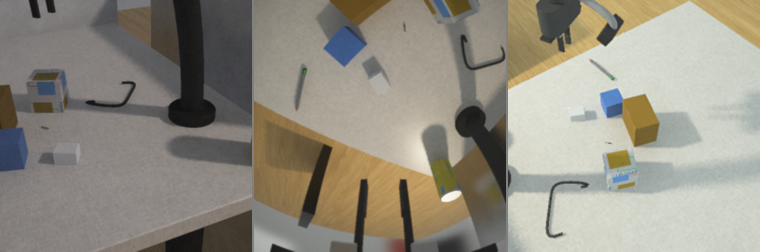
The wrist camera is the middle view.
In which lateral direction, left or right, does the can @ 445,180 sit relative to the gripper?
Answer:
right
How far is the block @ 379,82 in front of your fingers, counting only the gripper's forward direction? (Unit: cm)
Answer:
21.1
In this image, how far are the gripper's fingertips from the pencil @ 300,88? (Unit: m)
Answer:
0.283
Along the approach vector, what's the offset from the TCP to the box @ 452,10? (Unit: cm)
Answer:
16.4
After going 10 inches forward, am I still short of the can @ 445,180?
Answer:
no
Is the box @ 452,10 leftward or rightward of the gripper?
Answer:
right
